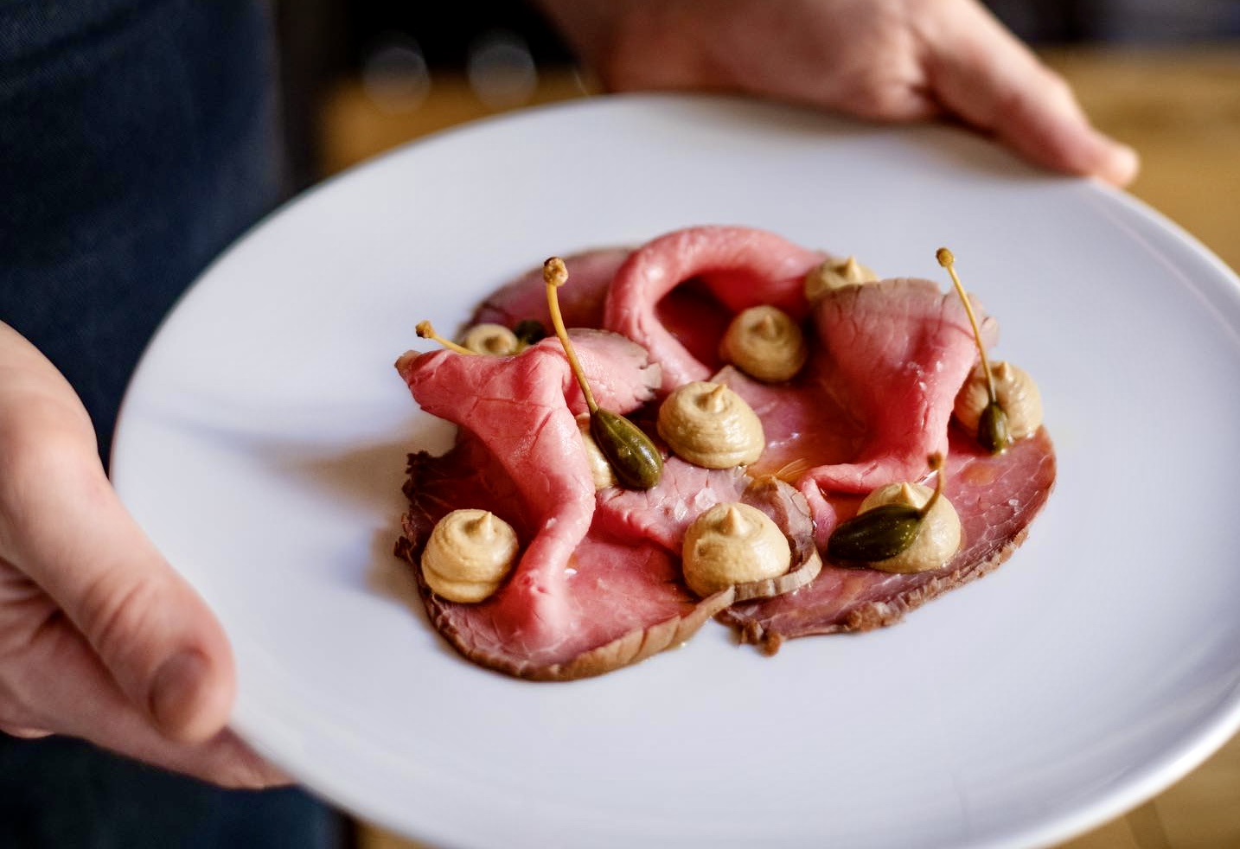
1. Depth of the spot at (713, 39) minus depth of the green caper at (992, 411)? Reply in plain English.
The camera's distance to the spot at (713, 39) is greater than its distance to the green caper at (992, 411) by 5.3 inches.
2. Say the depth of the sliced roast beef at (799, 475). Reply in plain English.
The sliced roast beef at (799, 475) is at a depth of 17.0 inches.
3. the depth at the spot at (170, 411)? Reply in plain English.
Seen from the camera, the spot at (170, 411) lies at a depth of 17.1 inches.
